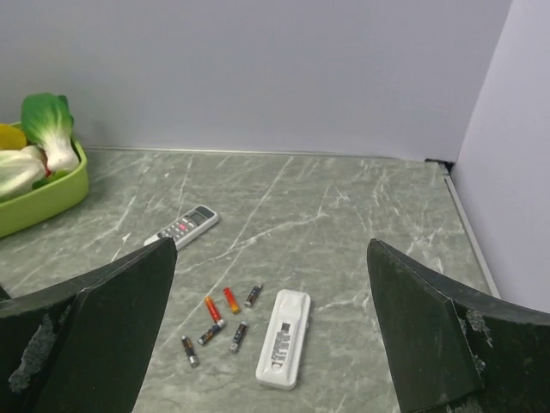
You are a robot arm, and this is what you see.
(1) What does the white remote control measure across? Answer in centimetres. Answer in JSON.
Solution: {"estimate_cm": 5.1}
(2) closest to cam between the desk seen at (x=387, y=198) and the white remote control? Answer in JSON.
Solution: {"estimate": "white remote control"}
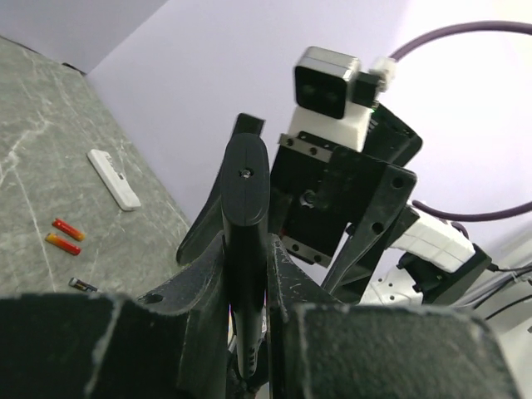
(3) What does the white remote seen at (x=114, y=179) measure across? Answer in centimetres. Answer in JSON.
Solution: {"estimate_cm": 4.2}
(4) closest to cam between the white remote seen at (x=114, y=179) and the dark battery? Answer in JSON.
Solution: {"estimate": "dark battery"}
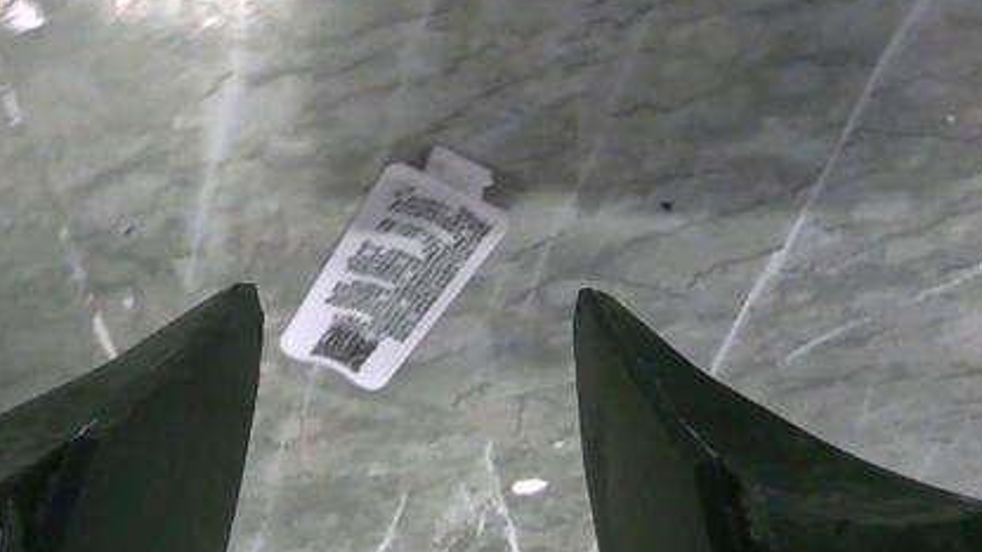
(5) What does the small white labelled plate measure across? Answer in centimetres. Answer in JSON.
Solution: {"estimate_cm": 2.5}
